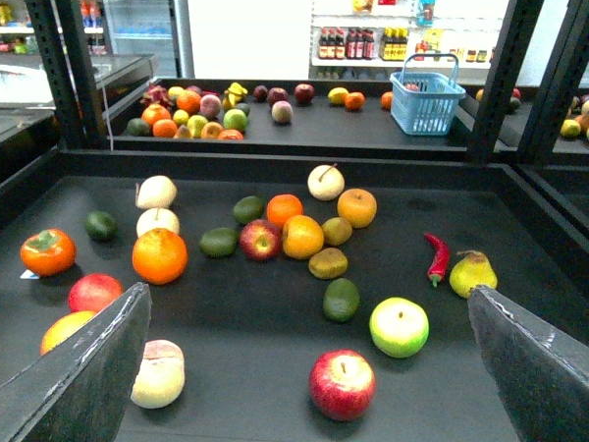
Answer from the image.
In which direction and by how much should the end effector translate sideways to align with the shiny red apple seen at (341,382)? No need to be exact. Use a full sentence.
The TCP must translate sideways to align with the shiny red apple seen at (341,382), by 7 centimetres to the right.
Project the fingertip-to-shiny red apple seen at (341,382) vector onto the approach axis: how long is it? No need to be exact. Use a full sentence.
In the pointing direction, the distance still to close between the jaws and the shiny red apple seen at (341,382) is 23 centimetres.
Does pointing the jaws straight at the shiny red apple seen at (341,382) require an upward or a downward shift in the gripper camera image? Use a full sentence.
To aim directly at the shiny red apple seen at (341,382), the end effector must shift, in its own camera frame, down.
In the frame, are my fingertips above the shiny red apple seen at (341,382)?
Yes.
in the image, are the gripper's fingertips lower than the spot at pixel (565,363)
No.
